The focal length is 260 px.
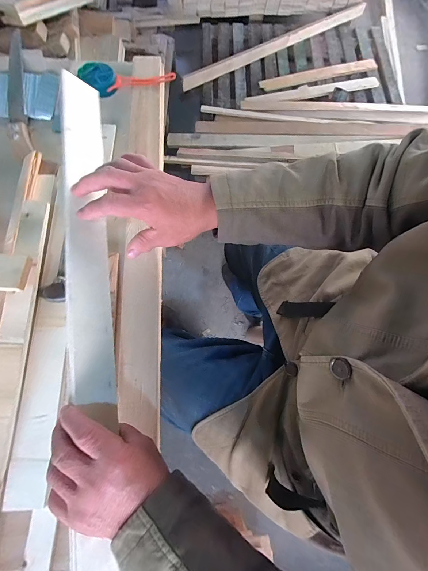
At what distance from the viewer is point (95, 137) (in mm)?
377

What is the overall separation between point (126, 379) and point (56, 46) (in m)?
1.12

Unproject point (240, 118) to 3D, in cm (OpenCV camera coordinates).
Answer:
(11.3, -71.4, 112.9)

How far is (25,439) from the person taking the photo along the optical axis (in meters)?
0.35

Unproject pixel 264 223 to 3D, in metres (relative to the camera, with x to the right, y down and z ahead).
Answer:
(0.064, -0.078, 0.330)

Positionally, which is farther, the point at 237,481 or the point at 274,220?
the point at 237,481

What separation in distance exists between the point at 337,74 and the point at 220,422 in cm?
153.2

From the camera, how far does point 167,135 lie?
1.13m

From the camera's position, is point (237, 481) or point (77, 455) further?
point (237, 481)

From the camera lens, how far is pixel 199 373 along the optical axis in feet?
1.58

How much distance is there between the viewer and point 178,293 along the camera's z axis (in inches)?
41.59

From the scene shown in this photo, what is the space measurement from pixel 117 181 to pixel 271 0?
1.71 m

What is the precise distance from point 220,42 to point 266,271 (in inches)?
56.29

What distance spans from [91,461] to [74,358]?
0.11m

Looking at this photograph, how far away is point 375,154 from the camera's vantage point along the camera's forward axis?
301 millimetres

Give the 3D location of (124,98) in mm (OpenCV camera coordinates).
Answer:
(-185, -386, 545)

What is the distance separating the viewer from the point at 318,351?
0.900 feet

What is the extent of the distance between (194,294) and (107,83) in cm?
70.7

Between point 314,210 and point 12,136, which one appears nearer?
point 314,210

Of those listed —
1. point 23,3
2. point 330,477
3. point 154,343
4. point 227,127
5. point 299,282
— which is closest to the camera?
point 330,477

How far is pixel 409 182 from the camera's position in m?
0.26

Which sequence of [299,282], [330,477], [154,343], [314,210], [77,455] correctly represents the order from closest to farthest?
[330,477], [77,455], [314,210], [154,343], [299,282]

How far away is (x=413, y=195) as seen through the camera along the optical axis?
25.5 cm
